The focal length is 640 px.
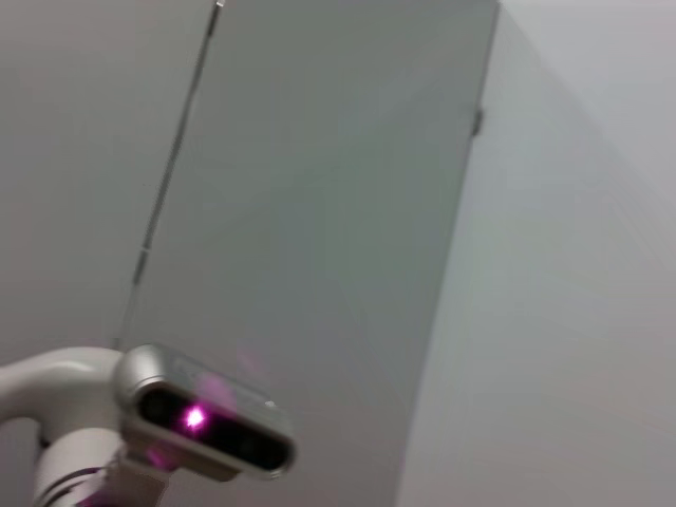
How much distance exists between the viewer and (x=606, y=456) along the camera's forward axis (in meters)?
0.61

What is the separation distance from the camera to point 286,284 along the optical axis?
31.67 inches

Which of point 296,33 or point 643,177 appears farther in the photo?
point 296,33

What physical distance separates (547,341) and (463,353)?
0.13m

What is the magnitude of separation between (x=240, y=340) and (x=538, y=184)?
1.352 ft

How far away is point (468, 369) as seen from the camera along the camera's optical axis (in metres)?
0.80

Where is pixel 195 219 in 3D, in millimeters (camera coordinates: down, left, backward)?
(-44, 181, -776)

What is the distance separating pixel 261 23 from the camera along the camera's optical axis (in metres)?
0.83

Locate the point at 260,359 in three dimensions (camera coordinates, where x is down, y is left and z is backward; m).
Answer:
(0.128, 0.104, -0.785)

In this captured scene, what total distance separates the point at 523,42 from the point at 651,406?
52.8cm

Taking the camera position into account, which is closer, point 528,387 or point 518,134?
point 528,387

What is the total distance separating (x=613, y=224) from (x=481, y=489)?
1.075 feet

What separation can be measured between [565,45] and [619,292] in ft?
1.14

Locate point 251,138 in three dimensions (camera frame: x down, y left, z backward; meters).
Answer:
(-0.147, 0.118, -0.807)

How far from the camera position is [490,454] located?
2.394 feet

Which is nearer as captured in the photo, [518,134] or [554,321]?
[554,321]

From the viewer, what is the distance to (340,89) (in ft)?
2.80

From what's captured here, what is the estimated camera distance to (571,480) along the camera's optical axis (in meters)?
0.63

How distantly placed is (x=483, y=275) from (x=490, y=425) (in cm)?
18.9

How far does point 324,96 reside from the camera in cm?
84.6

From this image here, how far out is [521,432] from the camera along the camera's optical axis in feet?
2.30
